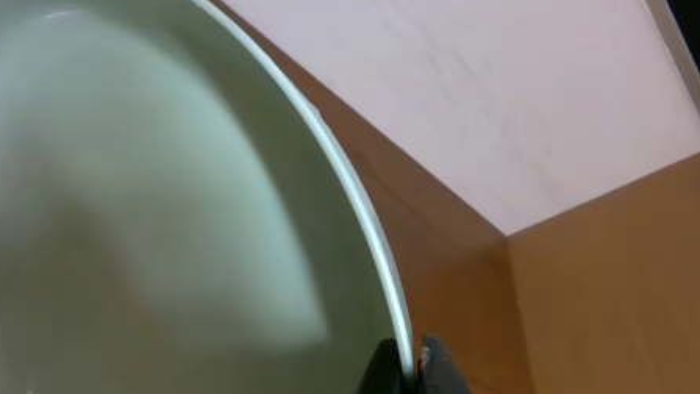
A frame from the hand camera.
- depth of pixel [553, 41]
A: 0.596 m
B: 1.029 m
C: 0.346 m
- A: 0.596 m
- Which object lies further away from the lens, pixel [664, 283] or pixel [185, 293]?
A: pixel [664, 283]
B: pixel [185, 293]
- A: pixel [664, 283]
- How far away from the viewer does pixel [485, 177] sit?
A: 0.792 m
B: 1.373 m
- A: 0.792 m
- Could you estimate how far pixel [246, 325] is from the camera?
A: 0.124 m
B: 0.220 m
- A: 0.124 m
